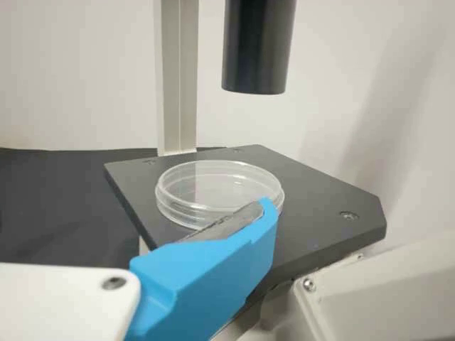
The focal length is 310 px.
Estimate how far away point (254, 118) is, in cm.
85.1
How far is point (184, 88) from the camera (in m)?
0.326
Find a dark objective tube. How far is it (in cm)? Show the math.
Position in the image: (258, 25)
Edge pixels: (224, 44), (289, 47)
Size in pixels = √((289 - 224)² + (47 - 44)²) = 65 px
Real size ≈ 4.2 cm
Depth = focal length × real size / size in pixels = 310 × 4.2 / 65 = 20.0 cm
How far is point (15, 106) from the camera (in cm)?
88.7
